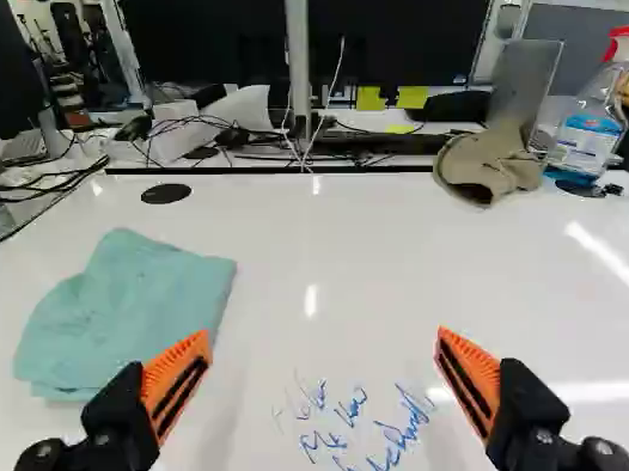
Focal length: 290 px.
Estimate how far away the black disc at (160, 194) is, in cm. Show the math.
True size ≈ 8.5 cm
Edges: (142, 194), (189, 194)
Size in the image = 189 − 142 = 47 px
Depth = focal length × true size / size in the image = 290 × 8.5 / 47 = 52.4 cm
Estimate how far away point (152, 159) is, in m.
0.602
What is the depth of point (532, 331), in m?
0.287
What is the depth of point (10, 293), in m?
0.314
